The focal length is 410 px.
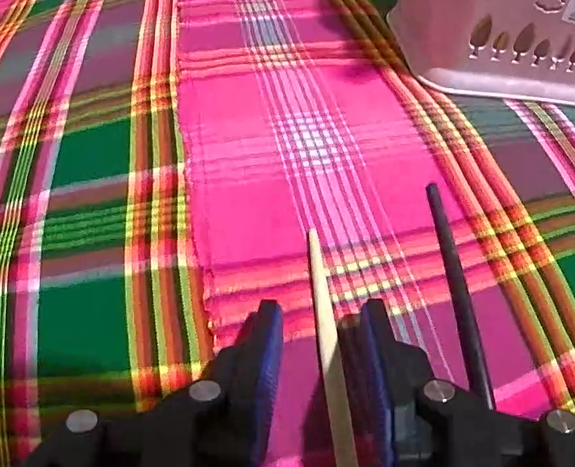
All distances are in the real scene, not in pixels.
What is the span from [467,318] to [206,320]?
8.7 centimetres

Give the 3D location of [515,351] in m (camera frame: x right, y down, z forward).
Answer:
(0.078, 0.042, 0.122)

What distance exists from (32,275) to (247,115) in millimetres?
115

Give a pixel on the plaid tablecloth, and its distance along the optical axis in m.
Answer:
[57,161], 0.164 m

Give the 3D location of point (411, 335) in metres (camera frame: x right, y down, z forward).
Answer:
(0.040, 0.034, 0.127)

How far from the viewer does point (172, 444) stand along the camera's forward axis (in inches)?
2.61

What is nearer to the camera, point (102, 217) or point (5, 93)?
point (102, 217)

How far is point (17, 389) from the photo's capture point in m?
0.111

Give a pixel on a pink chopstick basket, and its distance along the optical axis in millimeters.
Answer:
(532, 15), 158 millimeters

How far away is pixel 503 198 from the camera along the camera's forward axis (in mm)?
159

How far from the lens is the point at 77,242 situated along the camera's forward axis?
0.142m

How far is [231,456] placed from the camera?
0.230 ft

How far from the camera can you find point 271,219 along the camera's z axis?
5.92 inches

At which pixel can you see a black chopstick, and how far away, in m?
[459,302], 0.133 m

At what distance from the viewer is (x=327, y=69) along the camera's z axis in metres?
0.203

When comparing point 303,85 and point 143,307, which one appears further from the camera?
point 303,85

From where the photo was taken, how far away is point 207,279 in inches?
5.37

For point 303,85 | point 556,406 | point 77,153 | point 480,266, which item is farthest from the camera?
point 303,85

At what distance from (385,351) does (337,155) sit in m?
0.098

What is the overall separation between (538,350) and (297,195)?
108 millimetres

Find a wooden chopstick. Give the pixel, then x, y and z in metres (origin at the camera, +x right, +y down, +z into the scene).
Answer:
(335, 387), at (0.014, 0.047, 0.117)
